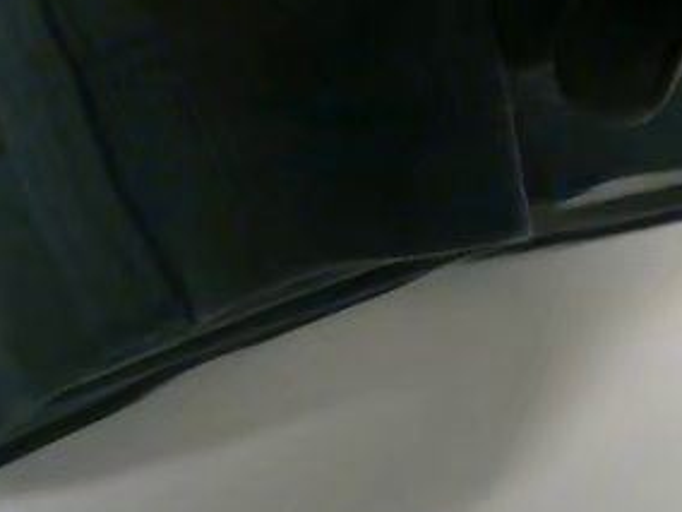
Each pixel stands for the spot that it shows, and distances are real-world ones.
Q: What is the distance between pixel [82, 409] and pixel [46, 479], measured point to point?
A: 1.4 centimetres
Q: Find the distance between pixel [577, 258] and the camera.
A: 24.0 centimetres
Q: How far does the camera sit from pixel [46, 479]?
A: 19.6 centimetres
Q: Please give distance of pixel [214, 366] from pixel [577, 258].
A: 9.4 centimetres
Q: i need the depth for pixel [214, 366]
A: 21.1 centimetres
